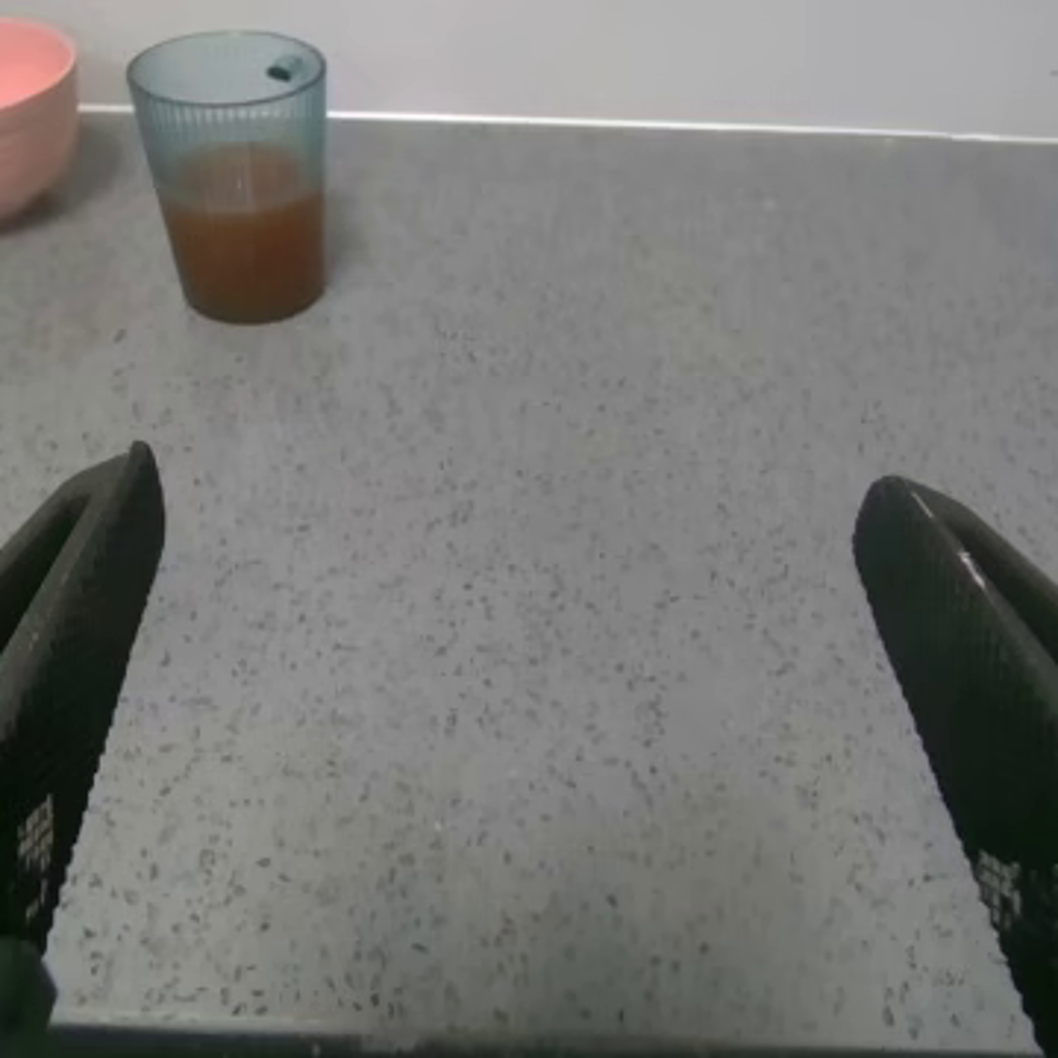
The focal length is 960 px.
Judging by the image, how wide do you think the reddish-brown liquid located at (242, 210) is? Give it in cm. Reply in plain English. Something like 6.8 cm.
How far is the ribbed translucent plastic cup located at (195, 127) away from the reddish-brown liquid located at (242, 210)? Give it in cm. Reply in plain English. I get 3.9 cm.
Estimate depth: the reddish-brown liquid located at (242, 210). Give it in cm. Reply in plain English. That's 41.4 cm.
